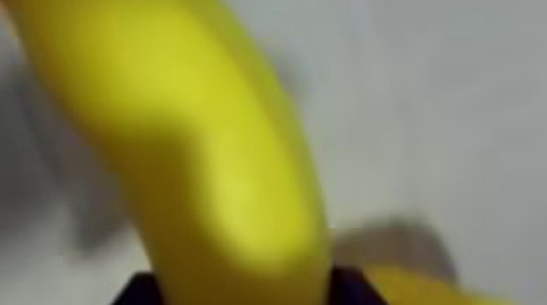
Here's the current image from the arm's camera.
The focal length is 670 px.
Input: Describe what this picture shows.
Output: A blurry close-up of a curved yellow object that looks like a banana, in front of a pale grey background with dark gripper tips at the bottom edge.
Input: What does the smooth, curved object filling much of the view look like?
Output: a yellow banana
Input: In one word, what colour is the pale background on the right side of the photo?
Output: grey
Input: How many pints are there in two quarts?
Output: four pints
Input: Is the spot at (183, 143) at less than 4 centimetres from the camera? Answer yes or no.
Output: no
